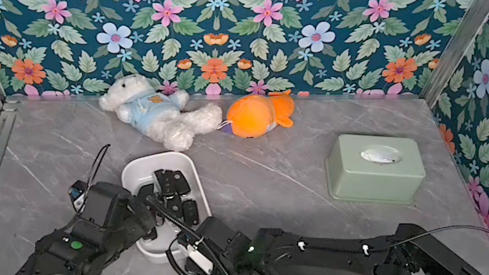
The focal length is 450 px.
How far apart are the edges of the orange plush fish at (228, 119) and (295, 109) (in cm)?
18.3
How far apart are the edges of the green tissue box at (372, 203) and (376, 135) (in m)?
0.154
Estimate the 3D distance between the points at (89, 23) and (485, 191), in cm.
100.9
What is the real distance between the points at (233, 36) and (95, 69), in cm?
37.2
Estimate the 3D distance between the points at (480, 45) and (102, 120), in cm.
93.2
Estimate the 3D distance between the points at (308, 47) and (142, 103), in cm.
44.4
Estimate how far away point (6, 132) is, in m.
1.178
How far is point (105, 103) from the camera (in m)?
1.142
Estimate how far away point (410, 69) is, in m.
1.191
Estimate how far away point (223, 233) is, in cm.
71.6
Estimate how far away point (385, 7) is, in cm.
105.6
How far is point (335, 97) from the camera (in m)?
1.258
